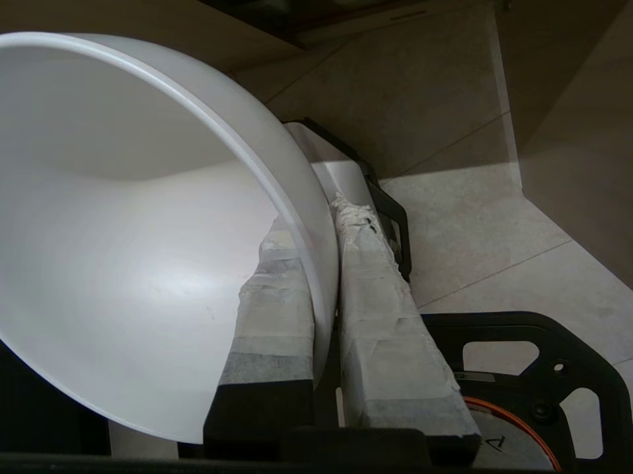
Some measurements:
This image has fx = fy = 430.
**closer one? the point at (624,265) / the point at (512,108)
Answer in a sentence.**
In the comparison between the point at (624,265) and the point at (512,108), the closer to the camera is the point at (624,265).

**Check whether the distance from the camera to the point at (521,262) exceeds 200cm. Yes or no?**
No

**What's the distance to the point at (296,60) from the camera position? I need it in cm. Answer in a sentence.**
The point at (296,60) sits 99.9cm from the camera.

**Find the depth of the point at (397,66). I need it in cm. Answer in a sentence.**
The point at (397,66) has a depth from the camera of 97.0cm.

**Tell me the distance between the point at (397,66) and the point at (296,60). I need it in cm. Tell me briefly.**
Straight-line distance, the point at (397,66) to the point at (296,60): 23.4cm.

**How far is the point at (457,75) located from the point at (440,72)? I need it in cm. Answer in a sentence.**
A straight line from the point at (457,75) to the point at (440,72) would be 3.9cm long.

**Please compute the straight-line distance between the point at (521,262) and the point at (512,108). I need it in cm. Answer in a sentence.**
The straight-line distance between the point at (521,262) and the point at (512,108) is 36.5cm.

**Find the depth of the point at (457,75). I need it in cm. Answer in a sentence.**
Along the camera's viewing axis, the point at (457,75) is 95.4cm out.

